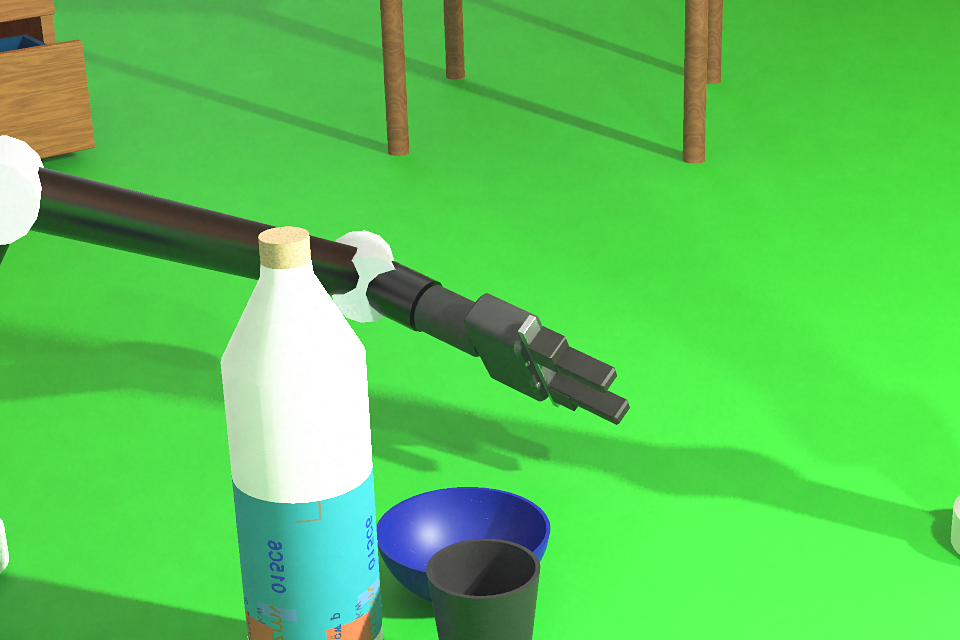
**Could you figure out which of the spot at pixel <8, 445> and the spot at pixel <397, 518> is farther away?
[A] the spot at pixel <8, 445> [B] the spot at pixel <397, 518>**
[A]

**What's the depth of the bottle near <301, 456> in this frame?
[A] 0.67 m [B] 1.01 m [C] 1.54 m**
[B]

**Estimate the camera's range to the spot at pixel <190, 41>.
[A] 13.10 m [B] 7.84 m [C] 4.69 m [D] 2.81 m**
[D]

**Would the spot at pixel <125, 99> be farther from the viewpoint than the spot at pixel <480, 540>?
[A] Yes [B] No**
[A]

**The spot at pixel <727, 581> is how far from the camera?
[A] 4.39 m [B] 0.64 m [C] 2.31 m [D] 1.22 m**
[D]

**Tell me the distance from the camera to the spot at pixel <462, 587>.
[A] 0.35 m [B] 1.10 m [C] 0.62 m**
[B]

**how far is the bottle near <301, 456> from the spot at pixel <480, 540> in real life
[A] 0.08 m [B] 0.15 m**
[B]

